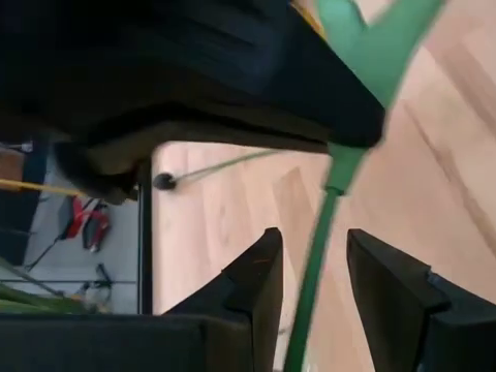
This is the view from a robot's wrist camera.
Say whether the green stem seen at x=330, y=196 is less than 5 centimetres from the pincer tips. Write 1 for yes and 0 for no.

1

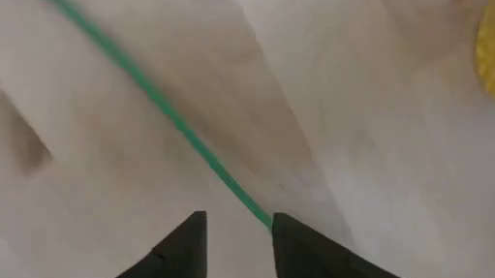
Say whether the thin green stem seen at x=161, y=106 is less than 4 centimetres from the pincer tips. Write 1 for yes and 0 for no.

0

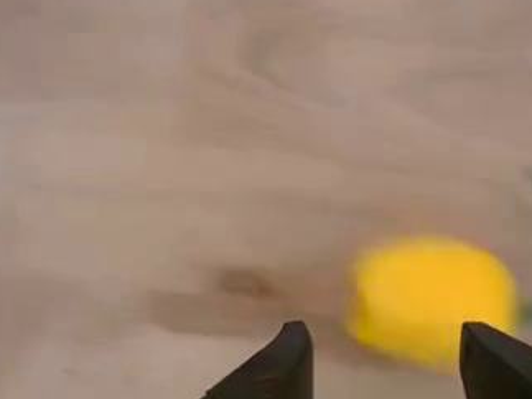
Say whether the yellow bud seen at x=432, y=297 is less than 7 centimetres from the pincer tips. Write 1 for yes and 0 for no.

1

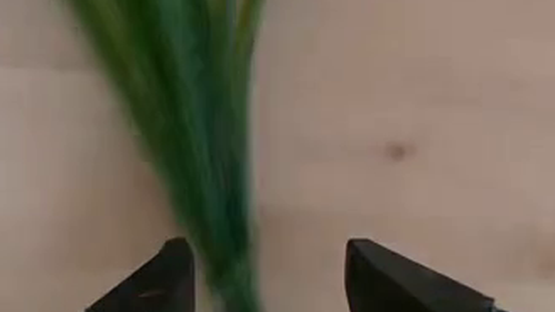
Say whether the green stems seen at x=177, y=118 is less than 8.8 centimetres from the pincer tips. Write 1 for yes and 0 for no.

1

